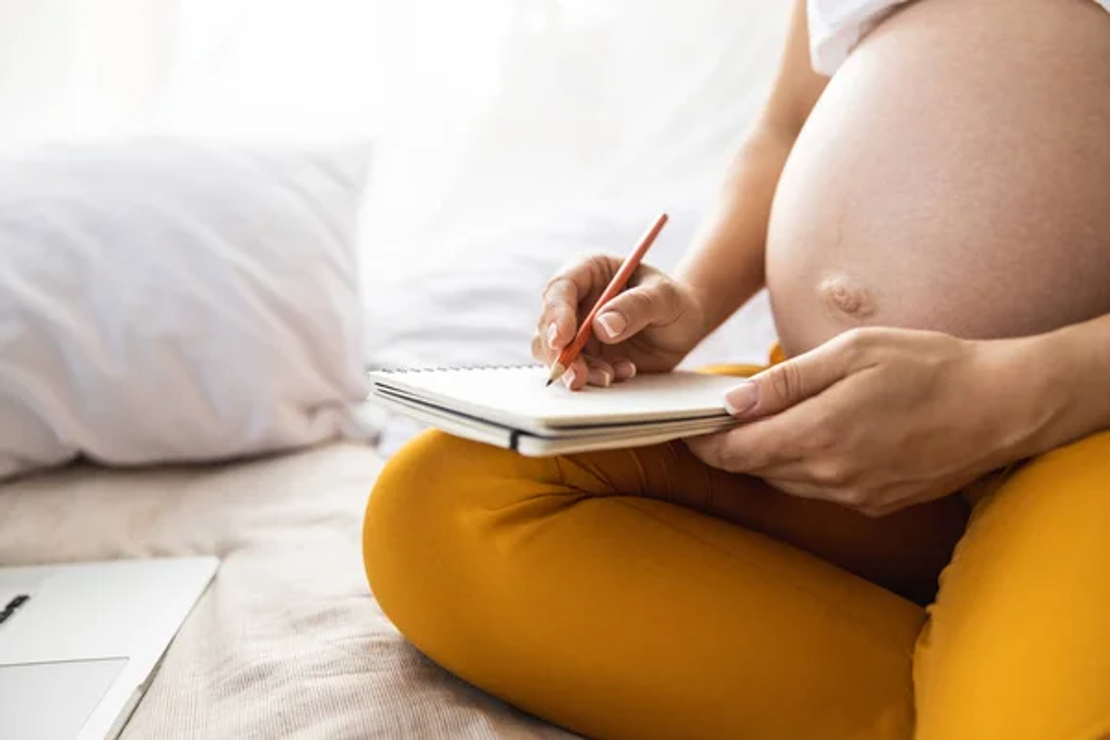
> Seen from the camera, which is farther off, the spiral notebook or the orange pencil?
the orange pencil
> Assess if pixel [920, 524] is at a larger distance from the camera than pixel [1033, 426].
yes
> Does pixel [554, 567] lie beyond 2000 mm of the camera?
no
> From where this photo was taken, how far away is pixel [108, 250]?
roughly 1407 mm
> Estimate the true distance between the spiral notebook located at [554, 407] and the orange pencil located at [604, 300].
roughly 173 mm
